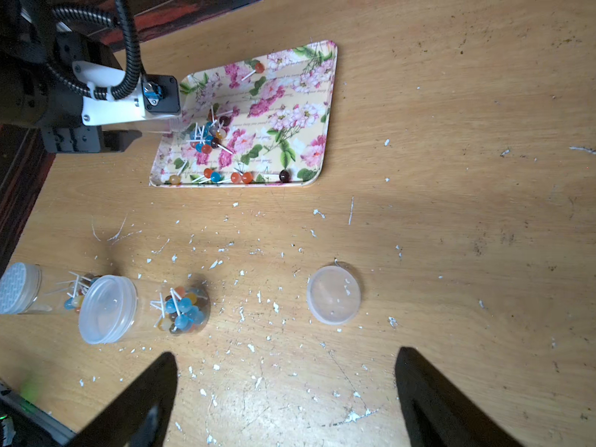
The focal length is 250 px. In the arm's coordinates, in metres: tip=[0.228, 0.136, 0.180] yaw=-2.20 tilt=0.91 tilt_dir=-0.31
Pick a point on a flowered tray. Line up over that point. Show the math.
Flowered tray: at (276, 104)
Going straight down, the gripper lands at: (350, 343)
Gap right in the picture: about -0.078 m
Gap up in the picture: about 0.299 m
Picture right, in the arm's axes = (cos(yaw), sin(yaw)) = (cos(-2.20), sin(-2.20)) = (-0.589, -0.808)
Picture up, in the arm's axes = (-sin(yaw), cos(yaw)) = (0.808, -0.589)
Move = gap right * picture right + gap up * picture up = -0.078 * (-0.589, -0.808) + 0.299 * (0.808, -0.589) = (0.288, -0.113) m
Target = tip + move = (0.228, 0.136) + (0.288, -0.113) = (0.516, 0.023) m
Length of the move = sqrt(0.288^2 + (-0.113)^2) = 0.309 m
Lined up before the move (within 0.02 m)? 0.309 >= 0.02, so no
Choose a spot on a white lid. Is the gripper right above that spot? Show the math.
White lid: at (15, 294)
Going straight down, the gripper lands at: (350, 343)
Gap right in the picture: about -0.348 m
Gap up in the picture: about 0.043 m
Picture right, in the arm's axes = (cos(yaw), sin(yaw)) = (cos(-2.20), sin(-2.20)) = (-0.589, -0.808)
Picture up, in the arm's axes = (-sin(yaw), cos(yaw)) = (0.808, -0.589)
Move = gap right * picture right + gap up * picture up = -0.348 * (-0.589, -0.808) + 0.043 * (0.808, -0.589) = (0.240, 0.256) m
Target = tip + move = (0.228, 0.136) + (0.240, 0.256) = (0.468, 0.392) m
Length of the move = sqrt(0.240^2 + 0.256^2) = 0.351 m
Lined up (within 0.02 m)? 0.351 >= 0.02, so no
